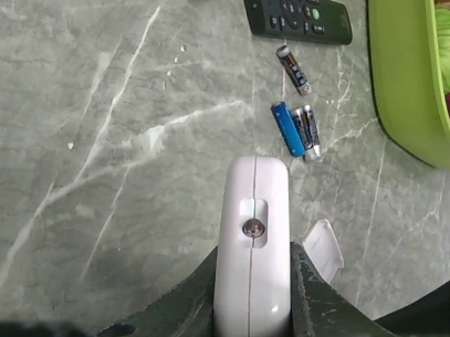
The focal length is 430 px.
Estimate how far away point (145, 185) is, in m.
0.218
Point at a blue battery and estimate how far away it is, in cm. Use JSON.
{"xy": [280, 112], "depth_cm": 31.5}
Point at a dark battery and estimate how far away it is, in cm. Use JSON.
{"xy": [290, 64], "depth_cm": 33.3}
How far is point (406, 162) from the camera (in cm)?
56.1
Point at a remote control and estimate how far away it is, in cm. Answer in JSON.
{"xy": [280, 10], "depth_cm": 31.5}
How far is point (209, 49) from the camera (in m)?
0.267
